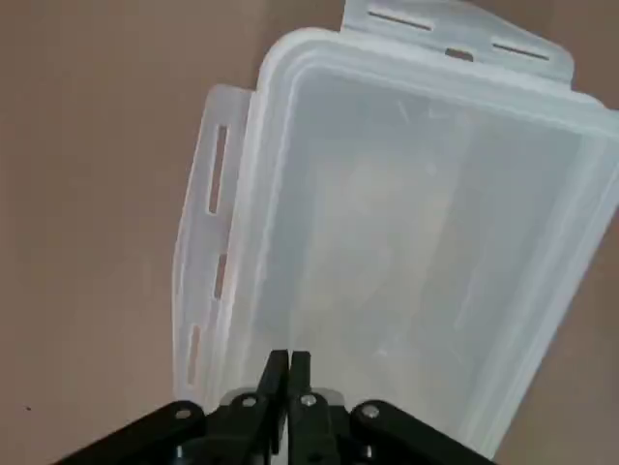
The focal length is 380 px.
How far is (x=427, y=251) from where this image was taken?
0.952 ft

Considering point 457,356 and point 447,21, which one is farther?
point 457,356

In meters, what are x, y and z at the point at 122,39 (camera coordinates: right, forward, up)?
(-0.119, 0.234, 0.123)

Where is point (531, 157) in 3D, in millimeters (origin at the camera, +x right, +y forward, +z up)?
(150, 252, 52)

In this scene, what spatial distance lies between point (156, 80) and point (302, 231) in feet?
0.459

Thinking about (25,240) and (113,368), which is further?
(113,368)

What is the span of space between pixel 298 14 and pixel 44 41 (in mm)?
160

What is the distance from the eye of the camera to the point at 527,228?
276 millimetres

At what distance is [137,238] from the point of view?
0.280m

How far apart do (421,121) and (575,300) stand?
0.210 m

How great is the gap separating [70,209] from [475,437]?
1.209ft

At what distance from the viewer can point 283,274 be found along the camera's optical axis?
28.4cm

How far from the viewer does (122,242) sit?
0.920ft

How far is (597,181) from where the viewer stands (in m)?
0.246

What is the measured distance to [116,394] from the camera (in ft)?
1.074

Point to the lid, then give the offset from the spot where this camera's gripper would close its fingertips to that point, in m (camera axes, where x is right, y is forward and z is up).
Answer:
(406,212), offset (0.080, 0.124, 0.071)

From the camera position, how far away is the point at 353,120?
0.241m

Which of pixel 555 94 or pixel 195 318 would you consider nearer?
pixel 555 94
